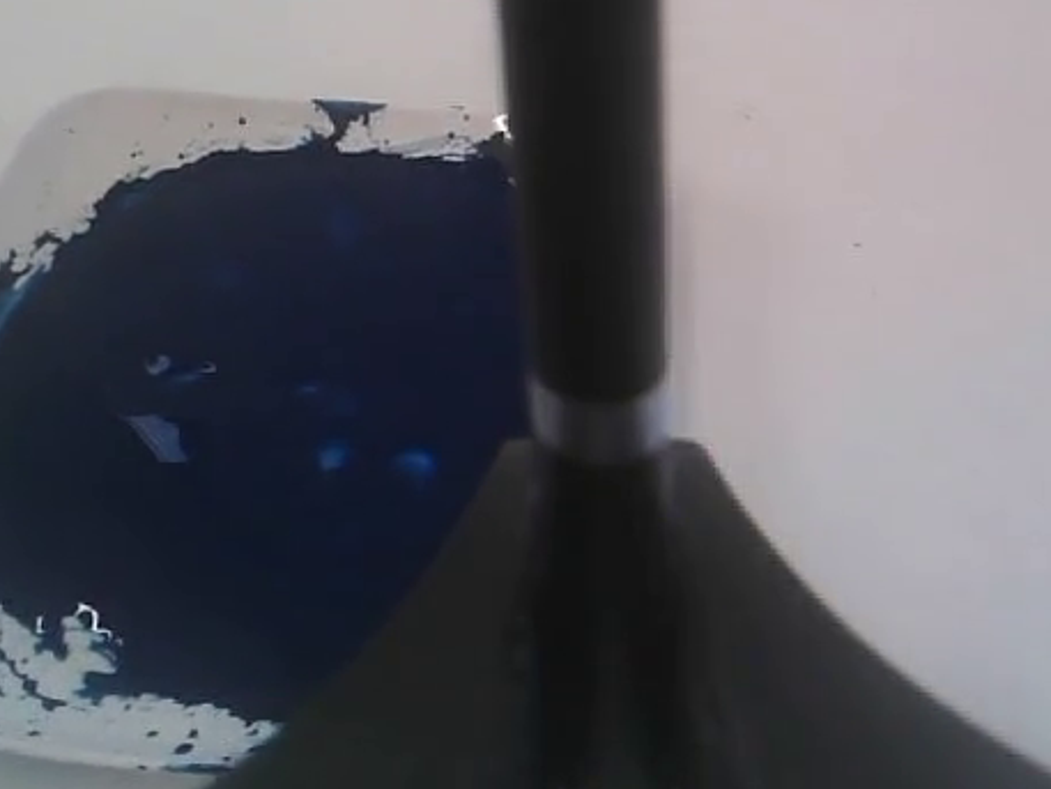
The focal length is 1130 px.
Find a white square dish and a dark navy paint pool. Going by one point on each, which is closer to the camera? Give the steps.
White square dish: pixel (104, 125), depth ≈ 45.1 cm
Dark navy paint pool: pixel (240, 417), depth ≈ 36.6 cm
Depths: 36.6 < 45.1
Closer: dark navy paint pool
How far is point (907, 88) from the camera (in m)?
0.481
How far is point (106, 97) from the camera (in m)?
0.462
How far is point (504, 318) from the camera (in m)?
0.390
